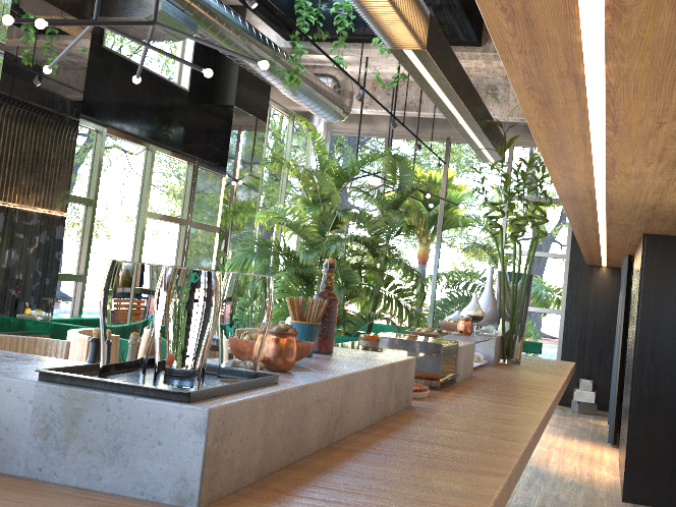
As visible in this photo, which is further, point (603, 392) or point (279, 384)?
point (603, 392)

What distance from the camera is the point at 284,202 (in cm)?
1318

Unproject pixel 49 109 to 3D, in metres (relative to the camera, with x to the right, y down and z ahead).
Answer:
(-2.23, -1.11, 6.98)

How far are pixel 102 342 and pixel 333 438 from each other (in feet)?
2.31

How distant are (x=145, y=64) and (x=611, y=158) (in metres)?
6.33

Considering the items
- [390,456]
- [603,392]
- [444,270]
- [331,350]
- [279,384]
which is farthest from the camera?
[444,270]

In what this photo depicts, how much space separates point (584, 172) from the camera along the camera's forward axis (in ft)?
13.5

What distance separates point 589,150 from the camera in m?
3.51

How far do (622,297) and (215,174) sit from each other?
185 inches

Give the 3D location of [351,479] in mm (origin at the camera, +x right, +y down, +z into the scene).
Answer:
(27, 419, 1709)

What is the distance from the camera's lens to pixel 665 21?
1.87 m

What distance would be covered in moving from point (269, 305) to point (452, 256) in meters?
12.1

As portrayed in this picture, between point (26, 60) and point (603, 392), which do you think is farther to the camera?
point (603, 392)

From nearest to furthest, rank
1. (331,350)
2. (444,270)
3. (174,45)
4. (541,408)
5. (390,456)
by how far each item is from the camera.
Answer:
1. (390,456)
2. (331,350)
3. (541,408)
4. (174,45)
5. (444,270)

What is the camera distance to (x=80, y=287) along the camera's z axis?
837 cm

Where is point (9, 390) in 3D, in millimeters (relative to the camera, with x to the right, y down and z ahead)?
(-532, 221, 1495)

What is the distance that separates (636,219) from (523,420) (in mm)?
3529

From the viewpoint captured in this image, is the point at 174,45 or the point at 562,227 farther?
the point at 562,227

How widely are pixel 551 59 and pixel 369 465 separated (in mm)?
1113

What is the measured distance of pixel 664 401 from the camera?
6793mm

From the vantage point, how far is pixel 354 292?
10020 mm

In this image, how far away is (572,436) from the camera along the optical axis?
1000 cm

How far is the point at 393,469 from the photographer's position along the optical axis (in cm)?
183
